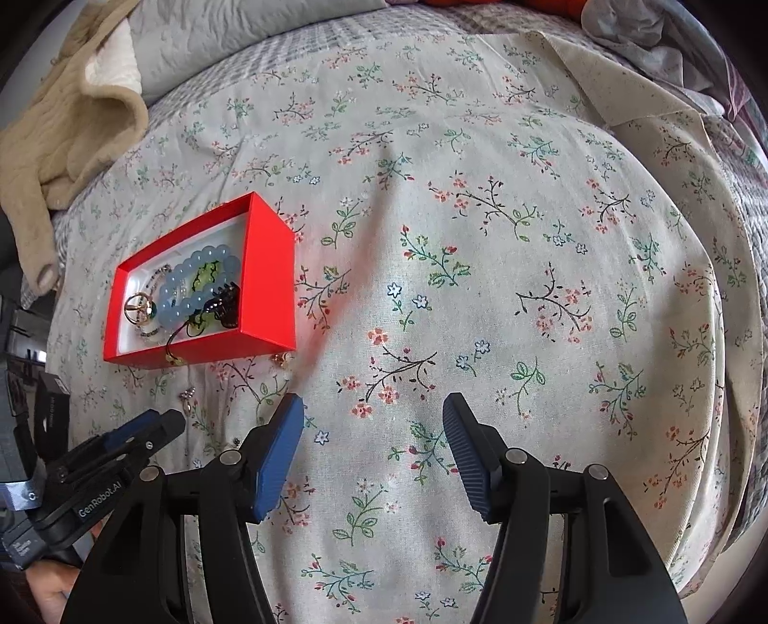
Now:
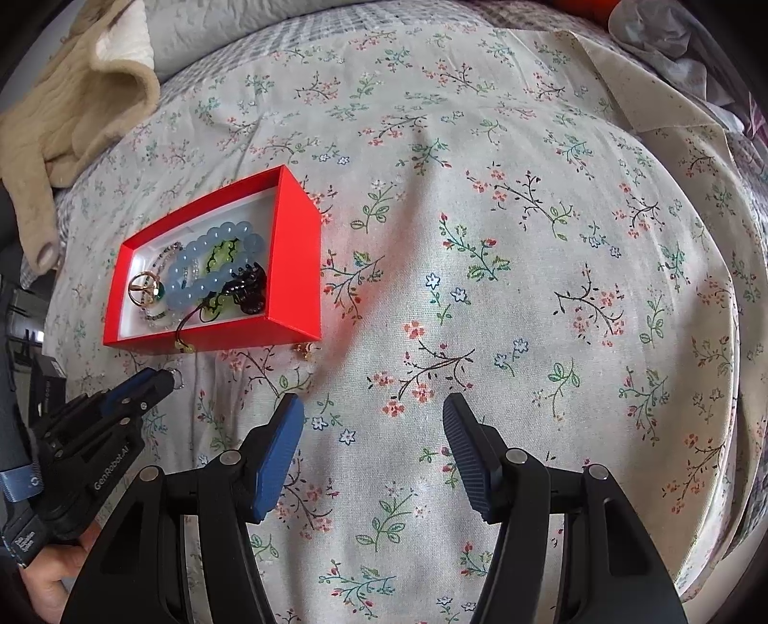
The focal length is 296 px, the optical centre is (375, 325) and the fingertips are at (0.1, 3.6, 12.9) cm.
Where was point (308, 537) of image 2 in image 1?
[289, 532]
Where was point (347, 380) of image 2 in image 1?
[318, 385]
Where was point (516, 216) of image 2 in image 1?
[477, 222]
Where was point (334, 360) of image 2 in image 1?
[307, 368]
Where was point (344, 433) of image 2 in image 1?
[318, 434]
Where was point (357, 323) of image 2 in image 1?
[326, 332]
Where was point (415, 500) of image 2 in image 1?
[386, 496]
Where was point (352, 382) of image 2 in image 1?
[322, 387]
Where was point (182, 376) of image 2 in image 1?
[176, 387]
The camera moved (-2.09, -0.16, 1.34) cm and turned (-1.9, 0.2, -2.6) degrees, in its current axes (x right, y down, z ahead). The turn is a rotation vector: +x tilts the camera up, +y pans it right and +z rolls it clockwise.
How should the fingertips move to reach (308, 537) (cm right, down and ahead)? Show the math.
Match in image 1: (289, 532)
Lens distortion: too large to triangulate
Estimated depth ≈ 13.8 cm
Right of the camera ≈ -4.0 cm
Down from the camera ≈ 12.6 cm
Offset = (right, down, depth) − fingertips = (-4.0, 12.6, 13.8) − (0.1, 3.6, 12.9) = (-4.1, 9.0, 0.9) cm
If I closed now, would that point be between the fingertips? no
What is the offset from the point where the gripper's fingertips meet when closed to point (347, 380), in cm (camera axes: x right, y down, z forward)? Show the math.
Match in image 1: (318, 385)
Lens distortion: small
With the camera's turn undone = (318, 385) rotated by (1.9, -0.2, 2.6) degrees = (315, 372)
Parallax in x = 315 − 347 = -32 px
Pixels from centre = 315 − 375 = -60 px
Depth = (focal length × move right − pixels from centre × move ahead) / parallax = (296 × (-2.09) − (-60) × 1.34) / (-32) = (-618.64 − (-80.4)) / (-32) = -538.24 / (-32) = 16.8 cm
Right of the camera = (x − centre x) × depth / focal length = (347 − 375) × 16.8 / 296 = -1.6 cm
Down from the camera = (y − centre y) × depth / focal length = (380 − 325) × 16.8 / 296 = 3.1 cm
Offset = (right, down, depth) − fingertips = (-1.6, 3.1, 16.8) − (0.1, 3.6, 12.9) = (-1.7, -0.5, 3.9) cm
If I closed now, would that point be between the fingertips? no
